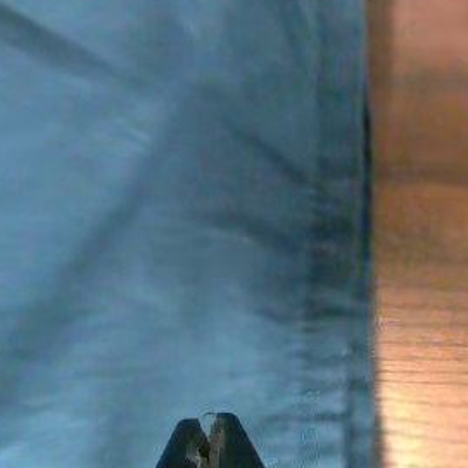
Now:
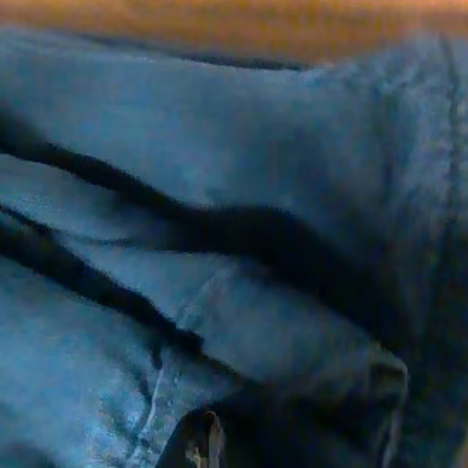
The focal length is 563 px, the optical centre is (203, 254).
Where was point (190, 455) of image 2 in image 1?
on the gripper
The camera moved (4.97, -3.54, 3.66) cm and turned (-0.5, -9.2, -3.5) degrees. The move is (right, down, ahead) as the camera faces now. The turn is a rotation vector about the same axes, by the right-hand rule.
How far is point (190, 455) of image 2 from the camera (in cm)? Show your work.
Same point in image 1: it moves with the camera, so can't triangulate
Estimated depth ≈ 7.7 cm
